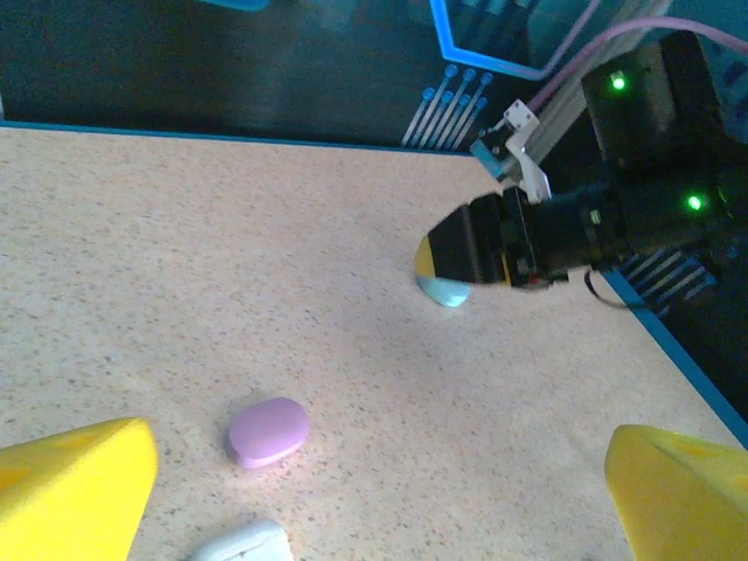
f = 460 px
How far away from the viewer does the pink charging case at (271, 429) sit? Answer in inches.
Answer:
12.8 inches
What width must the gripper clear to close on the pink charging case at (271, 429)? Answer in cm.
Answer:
4.2 centimetres
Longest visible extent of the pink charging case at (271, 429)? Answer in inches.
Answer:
2.3 inches
